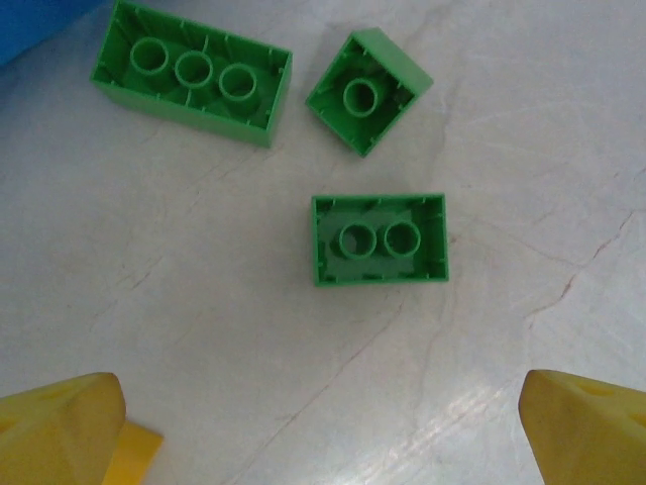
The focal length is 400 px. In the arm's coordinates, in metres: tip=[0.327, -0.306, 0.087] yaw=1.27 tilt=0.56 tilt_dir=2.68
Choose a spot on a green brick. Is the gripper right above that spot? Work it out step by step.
Green brick: pixel (370, 83)
Where the gripper would land: (303, 349)
Gap right in the picture ≈ 0.022 m
Gap up in the picture ≈ 0.096 m
Picture right, in the arm's axes = (cos(yaw), sin(yaw)) = (cos(1.27), sin(1.27)) = (0.296, 0.955)
Picture up, in the arm's axes = (-sin(yaw), cos(yaw)) = (-0.955, 0.296)
Move = gap right × picture right + gap up × picture up = 0.022 × (0.296, 0.955) + 0.096 × (-0.955, 0.296) = (-0.085, 0.049) m
Target = tip + move = (0.327, -0.306) + (-0.085, 0.049) = (0.242, -0.257) m
Distance to move = √((-0.085)² + 0.049²) = 0.098 m
Lined up (within 0.02 m)? 0.098 ≥ 0.02, so no
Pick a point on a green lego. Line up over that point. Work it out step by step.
Green lego: pixel (200, 76)
Where the gripper would land: (303, 349)
Gap right in the picture ≈ -0.040 m
Gap up in the picture ≈ 0.104 m
Picture right, in the arm's axes = (cos(yaw), sin(yaw)) = (cos(1.27), sin(1.27)) = (0.296, 0.955)
Picture up, in the arm's axes = (-sin(yaw), cos(yaw)) = (-0.955, 0.296)
Move = gap right × picture right + gap up × picture up = -0.040 × (0.296, 0.955) + 0.104 × (-0.955, 0.296) = (-0.111, -0.007) m
Target = tip + move = (0.327, -0.306) + (-0.111, -0.007) = (0.216, -0.313) m
Distance to move = √((-0.111)² + (-0.007)²) = 0.111 m
Already lined up (within 0.02 m)? 0.111 ≥ 0.02, so no
